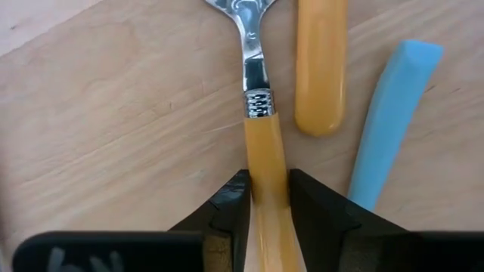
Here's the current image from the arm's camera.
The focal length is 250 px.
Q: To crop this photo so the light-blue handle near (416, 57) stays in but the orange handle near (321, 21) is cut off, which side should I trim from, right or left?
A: Left.
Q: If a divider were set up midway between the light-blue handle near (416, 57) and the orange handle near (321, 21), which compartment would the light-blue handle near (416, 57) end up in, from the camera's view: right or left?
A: Right.
